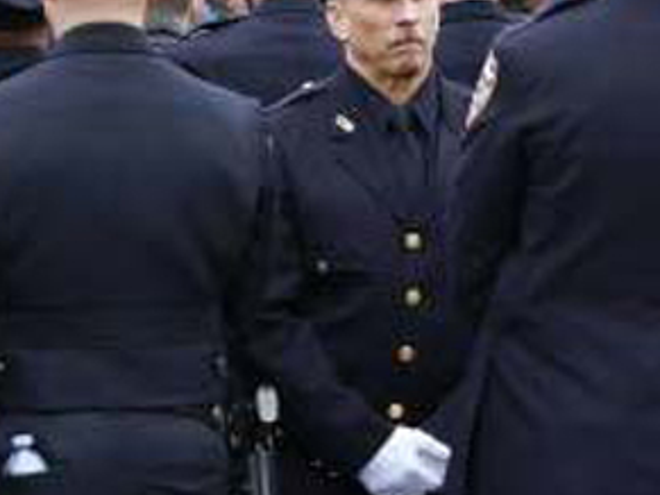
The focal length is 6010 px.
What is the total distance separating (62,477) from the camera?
9955mm

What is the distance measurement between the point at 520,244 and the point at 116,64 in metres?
0.75

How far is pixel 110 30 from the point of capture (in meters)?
10.3

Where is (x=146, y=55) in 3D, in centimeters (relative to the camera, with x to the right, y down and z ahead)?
(-31, -33, 1030)

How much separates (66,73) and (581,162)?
0.91 m

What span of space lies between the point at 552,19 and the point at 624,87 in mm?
251

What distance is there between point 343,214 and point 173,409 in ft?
4.26

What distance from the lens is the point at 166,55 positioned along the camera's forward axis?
11.7 m

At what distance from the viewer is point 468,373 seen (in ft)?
34.4

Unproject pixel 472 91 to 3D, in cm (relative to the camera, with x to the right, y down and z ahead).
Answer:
(28, -31, 1194)

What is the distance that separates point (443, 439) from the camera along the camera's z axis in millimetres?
11230

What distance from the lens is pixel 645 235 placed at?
9.97 metres

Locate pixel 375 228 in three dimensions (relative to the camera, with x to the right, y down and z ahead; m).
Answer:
(0.09, -0.04, 11.34)

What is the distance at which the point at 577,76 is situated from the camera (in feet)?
32.8

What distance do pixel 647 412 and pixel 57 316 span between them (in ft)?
3.27

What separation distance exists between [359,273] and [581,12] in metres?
1.29

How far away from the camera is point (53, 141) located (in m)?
10.1

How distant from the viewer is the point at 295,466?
1131 centimetres
